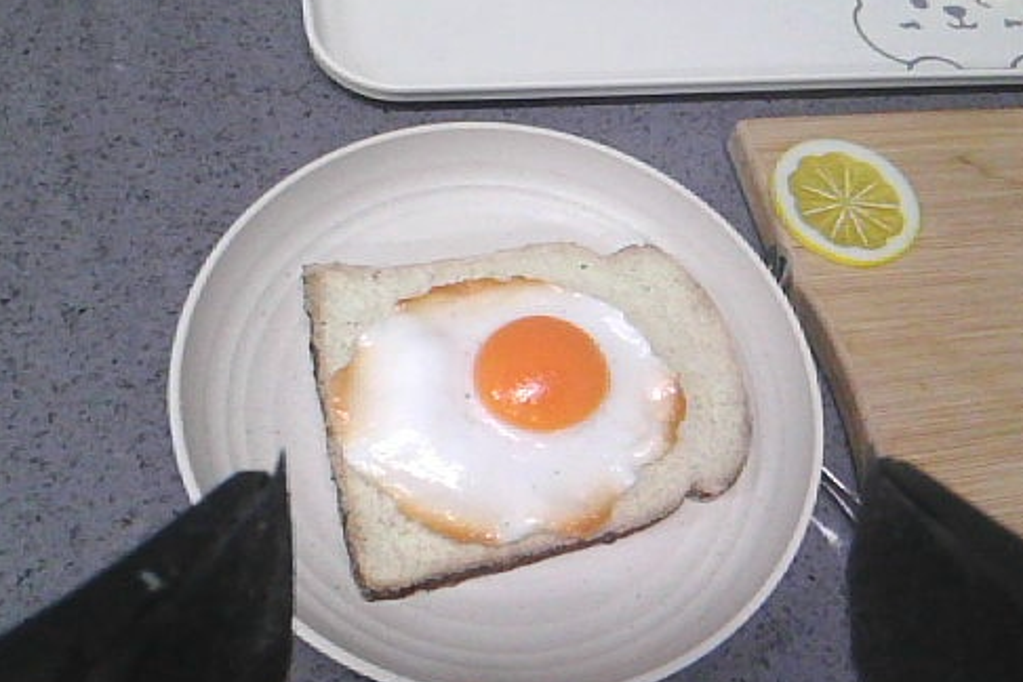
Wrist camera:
Tell me the width of the egg toast in the real world.
a. 60 centimeters b. 28 centimeters c. 13 centimeters d. 128 centimeters

c

From where this photo was taken, how far away is the egg toast?
a. 135 centimeters b. 65 centimeters c. 31 centimeters d. 15 centimeters

c

